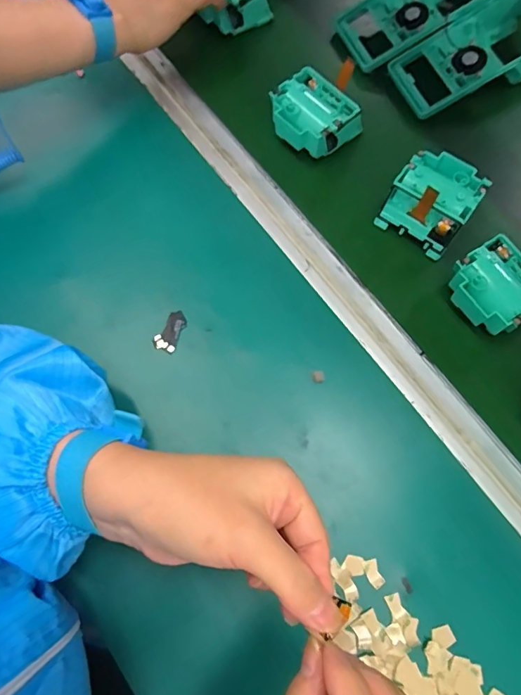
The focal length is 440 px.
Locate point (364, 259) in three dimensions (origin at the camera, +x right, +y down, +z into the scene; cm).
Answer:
(10.5, -8.7, 45.3)

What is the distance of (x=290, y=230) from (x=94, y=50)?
0.807ft

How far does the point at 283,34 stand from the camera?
54.4 centimetres

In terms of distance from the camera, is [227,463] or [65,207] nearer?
[227,463]

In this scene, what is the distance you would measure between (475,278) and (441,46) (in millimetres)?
309

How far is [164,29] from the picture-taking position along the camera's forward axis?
0.453 meters

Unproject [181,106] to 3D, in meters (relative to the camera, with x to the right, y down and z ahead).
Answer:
(-0.084, -0.257, 0.492)

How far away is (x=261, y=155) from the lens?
1.660 ft

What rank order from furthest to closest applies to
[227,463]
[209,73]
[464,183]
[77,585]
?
[209,73] → [464,183] → [77,585] → [227,463]

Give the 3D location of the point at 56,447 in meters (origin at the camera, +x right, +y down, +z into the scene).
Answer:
(-0.111, 0.055, 0.238)

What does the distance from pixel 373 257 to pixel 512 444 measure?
0.709ft

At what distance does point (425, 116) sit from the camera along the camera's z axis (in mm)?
497

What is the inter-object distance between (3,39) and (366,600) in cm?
53.1

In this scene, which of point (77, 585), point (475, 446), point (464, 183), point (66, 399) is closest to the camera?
point (66, 399)

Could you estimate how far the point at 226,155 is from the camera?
0.473 meters

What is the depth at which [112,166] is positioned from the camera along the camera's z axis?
50.3cm

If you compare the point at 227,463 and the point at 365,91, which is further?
the point at 365,91

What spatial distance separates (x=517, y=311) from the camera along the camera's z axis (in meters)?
0.374

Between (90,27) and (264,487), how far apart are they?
43.2 centimetres

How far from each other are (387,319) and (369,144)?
20.6cm

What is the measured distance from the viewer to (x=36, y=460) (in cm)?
23.5

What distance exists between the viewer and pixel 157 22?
17.48 inches

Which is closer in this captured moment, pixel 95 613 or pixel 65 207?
pixel 95 613
